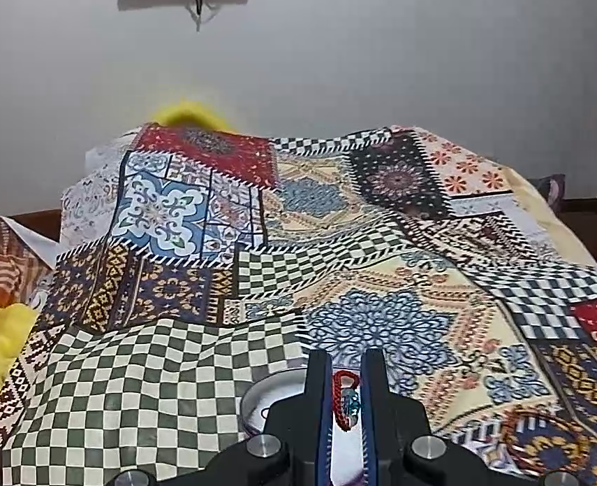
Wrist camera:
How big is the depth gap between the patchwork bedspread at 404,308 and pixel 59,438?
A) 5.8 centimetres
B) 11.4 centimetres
B
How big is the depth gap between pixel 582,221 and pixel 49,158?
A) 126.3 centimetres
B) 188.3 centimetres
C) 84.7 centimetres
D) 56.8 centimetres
D
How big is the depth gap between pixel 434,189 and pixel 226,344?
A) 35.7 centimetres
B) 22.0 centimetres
A
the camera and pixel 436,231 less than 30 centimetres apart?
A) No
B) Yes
A
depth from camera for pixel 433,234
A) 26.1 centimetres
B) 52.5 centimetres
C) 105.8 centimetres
B
